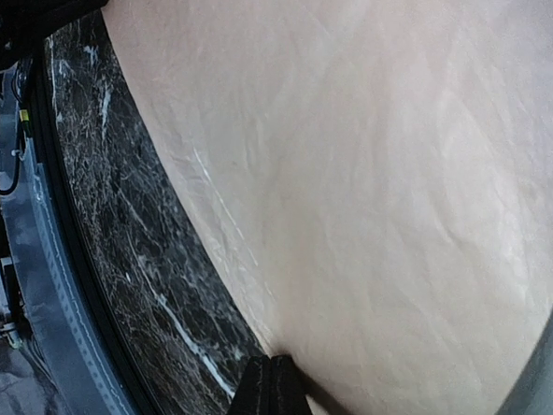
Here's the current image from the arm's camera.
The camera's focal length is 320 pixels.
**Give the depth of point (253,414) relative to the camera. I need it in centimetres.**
6.3 centimetres

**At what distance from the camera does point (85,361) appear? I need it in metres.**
0.237 metres

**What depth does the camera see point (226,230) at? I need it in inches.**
4.1 inches

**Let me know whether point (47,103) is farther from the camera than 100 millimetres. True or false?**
true

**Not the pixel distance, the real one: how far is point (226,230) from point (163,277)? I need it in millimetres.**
47 millimetres

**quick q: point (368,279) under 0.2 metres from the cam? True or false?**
true

